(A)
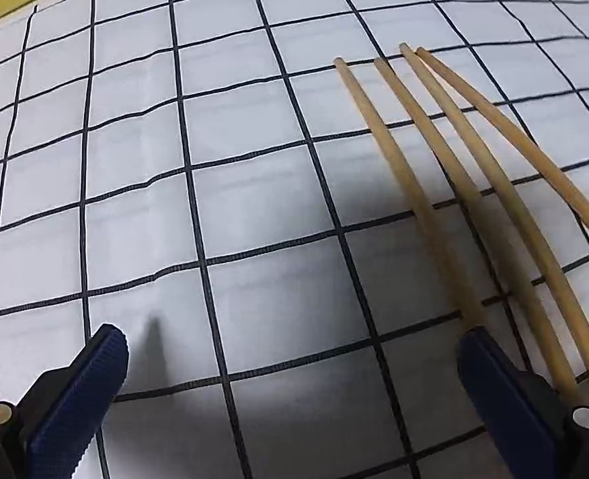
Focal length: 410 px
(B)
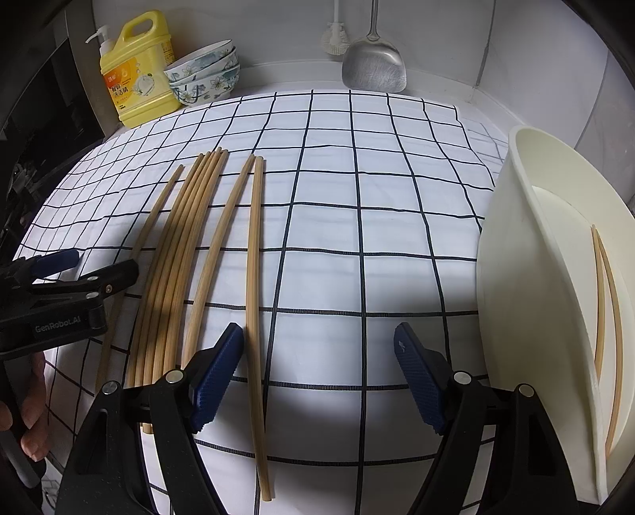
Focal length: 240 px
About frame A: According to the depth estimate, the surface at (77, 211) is 6 inches from the camera.
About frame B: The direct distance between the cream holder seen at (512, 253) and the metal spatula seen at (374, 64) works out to 12 inches.
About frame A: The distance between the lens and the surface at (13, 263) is 5 inches.
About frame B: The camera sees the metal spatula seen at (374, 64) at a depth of 9 inches.
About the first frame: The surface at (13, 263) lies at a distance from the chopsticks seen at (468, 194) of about 7 inches.
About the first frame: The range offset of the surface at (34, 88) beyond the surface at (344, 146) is 1 inch.
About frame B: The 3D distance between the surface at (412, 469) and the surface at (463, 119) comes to 14 inches.
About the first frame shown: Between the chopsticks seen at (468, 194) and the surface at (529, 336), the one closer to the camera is the surface at (529, 336).
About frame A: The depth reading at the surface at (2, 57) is 7 inches.
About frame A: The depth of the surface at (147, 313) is 5 inches.
